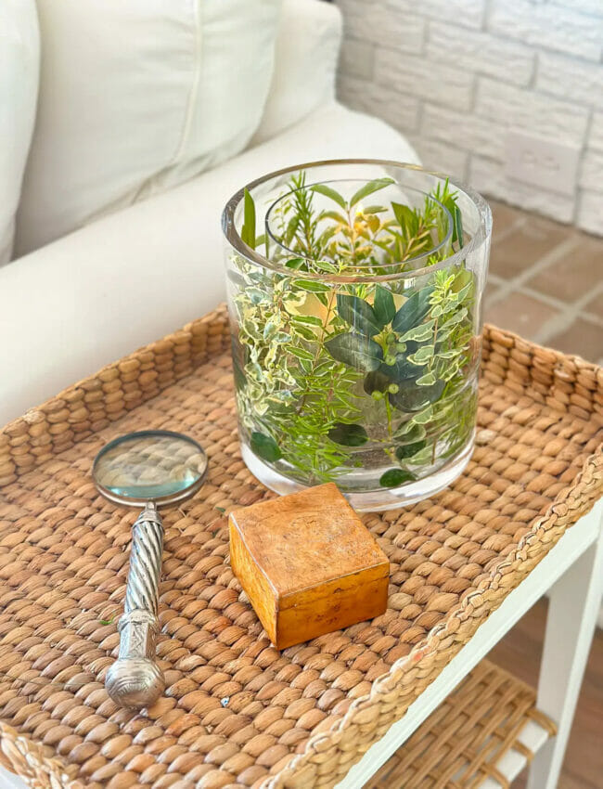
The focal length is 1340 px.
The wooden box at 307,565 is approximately 97 millimetres in width.
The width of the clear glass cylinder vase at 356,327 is 175 millimetres.
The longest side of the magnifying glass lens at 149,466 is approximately 87 millimetres.
